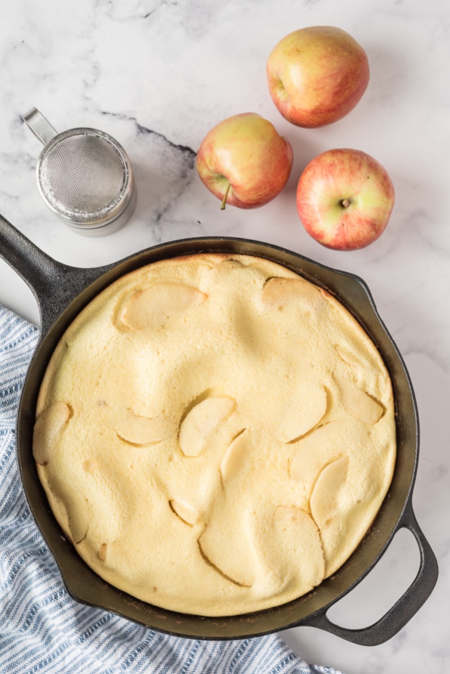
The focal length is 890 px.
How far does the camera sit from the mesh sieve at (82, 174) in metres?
0.675 m.
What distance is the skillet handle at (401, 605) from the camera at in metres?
0.658 m.
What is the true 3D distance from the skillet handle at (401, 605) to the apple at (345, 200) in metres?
0.303 m.
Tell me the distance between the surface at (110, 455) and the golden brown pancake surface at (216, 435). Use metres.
0.078 m.
